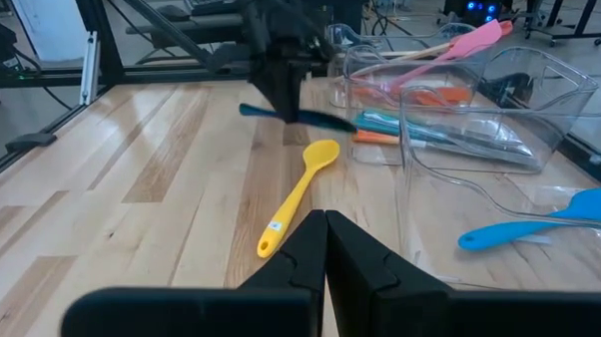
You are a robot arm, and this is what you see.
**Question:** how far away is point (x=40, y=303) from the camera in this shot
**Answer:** Roughly 253 millimetres.

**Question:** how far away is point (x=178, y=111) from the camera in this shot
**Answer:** Roughly 559 millimetres.

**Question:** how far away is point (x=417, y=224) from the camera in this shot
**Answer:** Roughly 319 millimetres.

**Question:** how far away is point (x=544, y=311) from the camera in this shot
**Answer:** Roughly 34 millimetres.

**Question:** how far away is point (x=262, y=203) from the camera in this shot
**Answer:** Roughly 349 millimetres.

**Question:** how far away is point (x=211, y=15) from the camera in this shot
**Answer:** Roughly 971 millimetres.

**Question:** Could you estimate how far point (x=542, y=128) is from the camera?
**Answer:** Roughly 459 millimetres.

